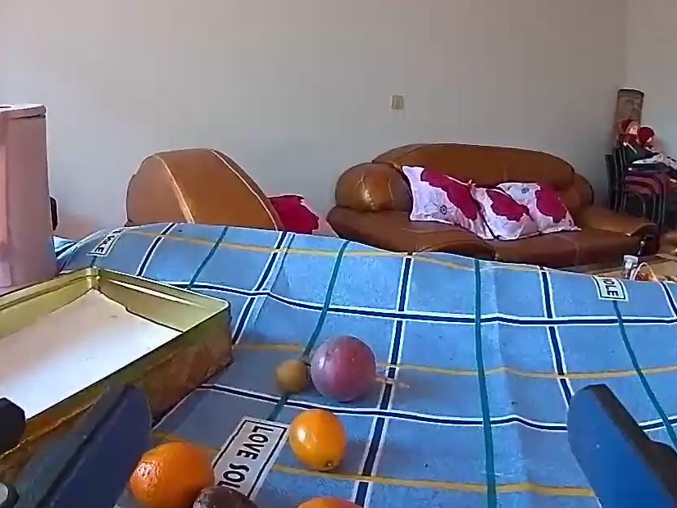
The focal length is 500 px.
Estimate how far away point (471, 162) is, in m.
3.135
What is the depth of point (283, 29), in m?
2.638
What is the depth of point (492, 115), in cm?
343.7
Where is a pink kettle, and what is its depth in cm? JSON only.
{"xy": [3, 190], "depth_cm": 46.7}
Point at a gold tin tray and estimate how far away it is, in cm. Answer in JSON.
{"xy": [198, 349], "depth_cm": 37.7}
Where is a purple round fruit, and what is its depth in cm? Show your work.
Position in the image: (344, 371)
Opposite edges: (311, 379), (374, 358)
Size in the image = √((374 - 311)² + (379 - 358)²) = 66 px
Physical size ≈ 5.0 cm
Depth = focal length × physical size / size in the image = 500 × 5.0 / 66 = 37.9 cm
